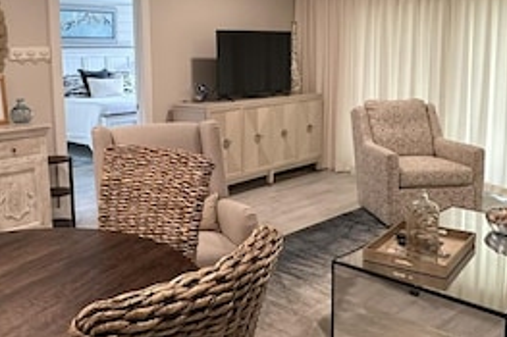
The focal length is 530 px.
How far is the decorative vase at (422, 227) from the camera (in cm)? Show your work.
Edge pixels: (422, 191), (423, 254)
True span ≈ 29.2 cm
Span in pixels = √((423 − 422)² + (254 − 191)²) = 63 px
Distance from the camera = focal length × true span / span in pixels = 530 × 29.2 / 63 = 245.7 cm
